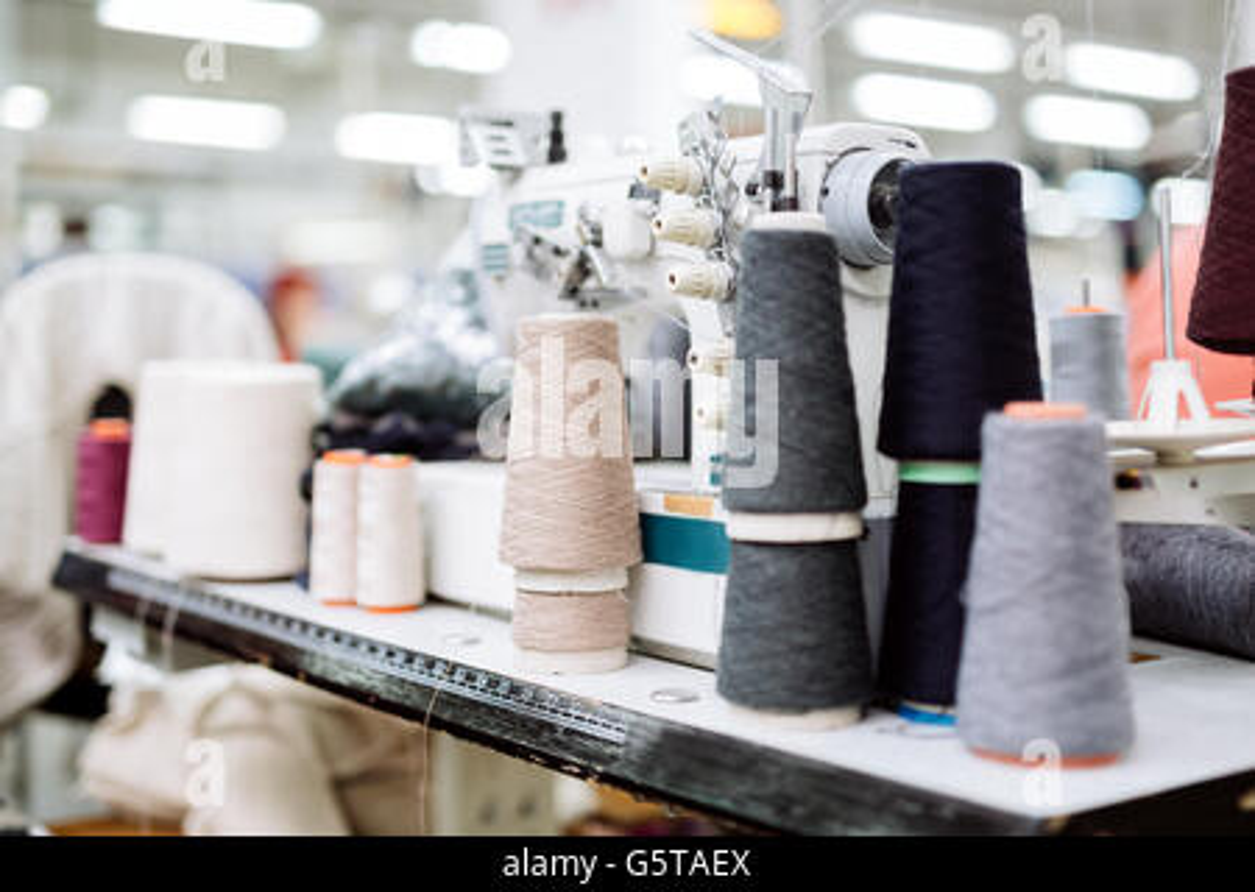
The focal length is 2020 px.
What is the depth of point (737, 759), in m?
1.072
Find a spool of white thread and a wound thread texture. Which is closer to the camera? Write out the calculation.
Spool of white thread: at (241, 469), depth: about 155.8 cm
Wound thread texture: at (1047, 597), depth: about 99.3 cm
Comparison: 99.3 < 155.8
Answer: wound thread texture
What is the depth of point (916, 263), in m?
1.083
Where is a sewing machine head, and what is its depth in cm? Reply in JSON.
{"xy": [693, 235], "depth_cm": 123.0}
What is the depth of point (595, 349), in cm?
122.9
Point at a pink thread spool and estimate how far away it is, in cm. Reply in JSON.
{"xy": [101, 480], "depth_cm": 179.9}
